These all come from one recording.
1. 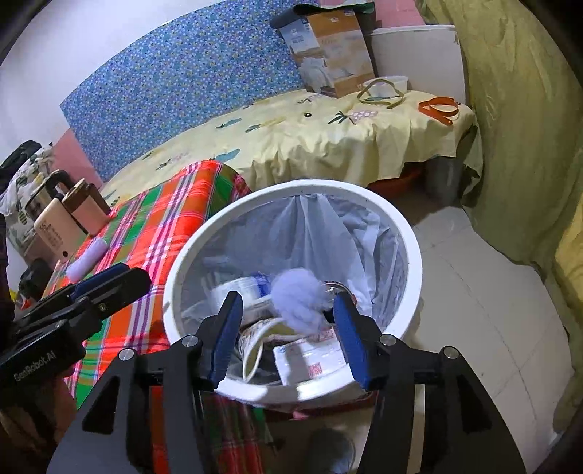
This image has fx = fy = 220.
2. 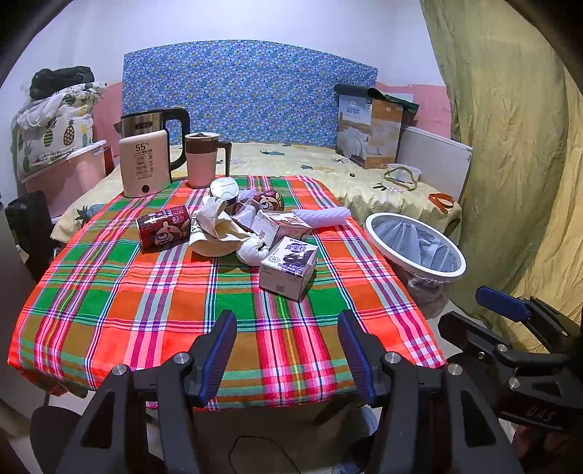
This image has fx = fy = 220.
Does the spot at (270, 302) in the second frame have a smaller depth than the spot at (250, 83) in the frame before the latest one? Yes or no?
yes
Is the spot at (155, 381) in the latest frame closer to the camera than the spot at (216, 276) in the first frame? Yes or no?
yes
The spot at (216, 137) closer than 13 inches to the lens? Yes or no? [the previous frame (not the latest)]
no
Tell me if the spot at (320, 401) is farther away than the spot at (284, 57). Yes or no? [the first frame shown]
no
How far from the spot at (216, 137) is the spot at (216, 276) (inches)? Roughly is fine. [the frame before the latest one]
27 inches
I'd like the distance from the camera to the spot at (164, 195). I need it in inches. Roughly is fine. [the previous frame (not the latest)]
12 inches
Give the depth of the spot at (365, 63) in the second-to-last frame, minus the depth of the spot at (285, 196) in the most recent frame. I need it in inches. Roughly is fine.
13 inches
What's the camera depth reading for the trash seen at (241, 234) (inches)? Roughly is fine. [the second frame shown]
11 inches
